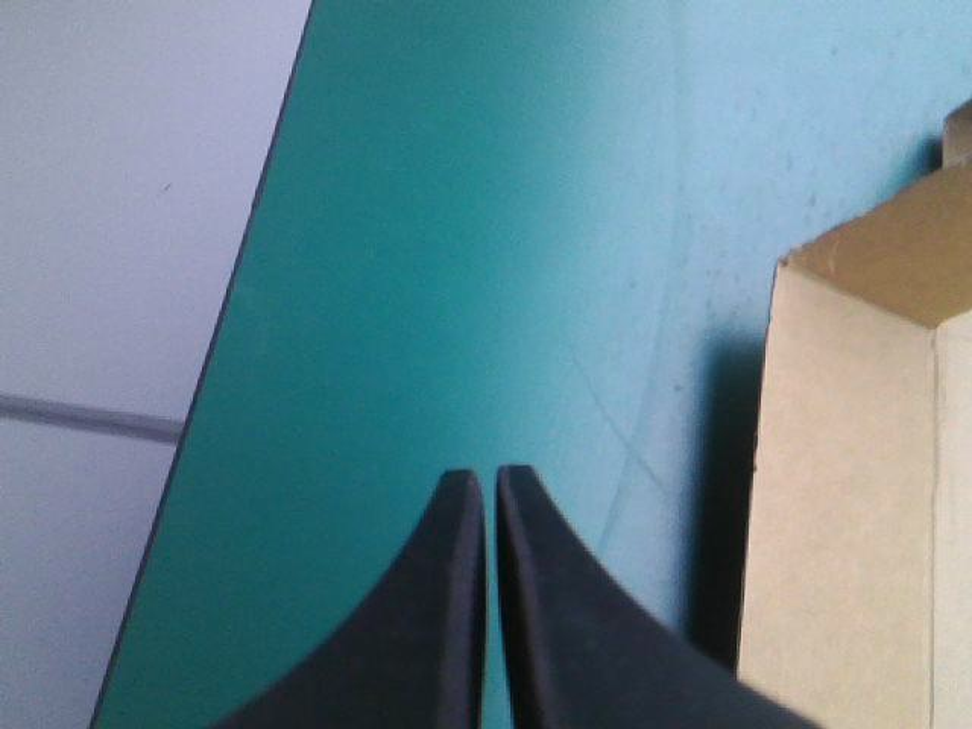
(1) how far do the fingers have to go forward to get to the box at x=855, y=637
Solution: About 133 mm
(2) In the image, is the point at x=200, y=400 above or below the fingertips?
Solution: Above
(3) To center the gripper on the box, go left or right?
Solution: Right
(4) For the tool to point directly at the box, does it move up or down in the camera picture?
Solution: Down
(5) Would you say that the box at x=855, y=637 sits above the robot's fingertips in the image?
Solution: No
